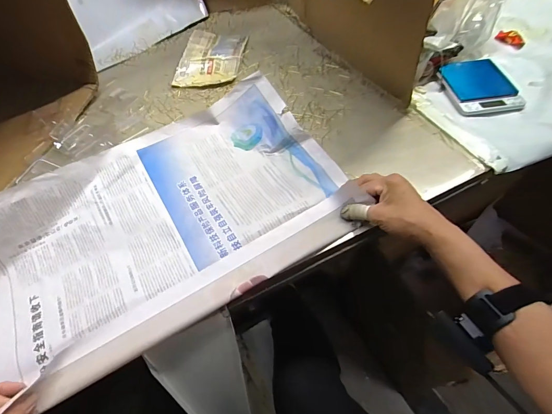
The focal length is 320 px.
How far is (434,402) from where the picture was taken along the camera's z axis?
1036 millimetres

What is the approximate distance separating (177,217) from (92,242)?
133 mm

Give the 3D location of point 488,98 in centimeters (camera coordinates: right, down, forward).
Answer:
(37.3, -19.3, 60.9)

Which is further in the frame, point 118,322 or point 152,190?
point 152,190

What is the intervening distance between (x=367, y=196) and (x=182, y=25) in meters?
0.684

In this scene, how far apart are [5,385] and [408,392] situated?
3.515 feet

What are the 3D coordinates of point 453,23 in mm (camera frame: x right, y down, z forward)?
(322, -336, 622)

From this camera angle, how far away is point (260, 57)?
0.723 meters

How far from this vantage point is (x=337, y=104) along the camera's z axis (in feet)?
2.043

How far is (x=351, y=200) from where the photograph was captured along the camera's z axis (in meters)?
0.469

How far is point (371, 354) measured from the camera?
1.082 meters

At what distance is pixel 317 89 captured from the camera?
0.650m

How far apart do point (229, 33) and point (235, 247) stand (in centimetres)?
60.2

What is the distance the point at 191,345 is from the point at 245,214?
19.3 cm

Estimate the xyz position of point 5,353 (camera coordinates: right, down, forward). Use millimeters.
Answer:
(-344, 186, 377)

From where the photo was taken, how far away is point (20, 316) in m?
0.406

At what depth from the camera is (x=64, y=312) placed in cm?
40.5

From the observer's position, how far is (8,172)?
532mm

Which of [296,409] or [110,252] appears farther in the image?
[296,409]

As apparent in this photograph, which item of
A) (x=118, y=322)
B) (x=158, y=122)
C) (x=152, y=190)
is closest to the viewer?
(x=118, y=322)

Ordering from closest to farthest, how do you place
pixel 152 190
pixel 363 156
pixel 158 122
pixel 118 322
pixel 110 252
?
pixel 118 322, pixel 110 252, pixel 152 190, pixel 363 156, pixel 158 122

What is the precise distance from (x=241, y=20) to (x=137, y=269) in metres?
0.696
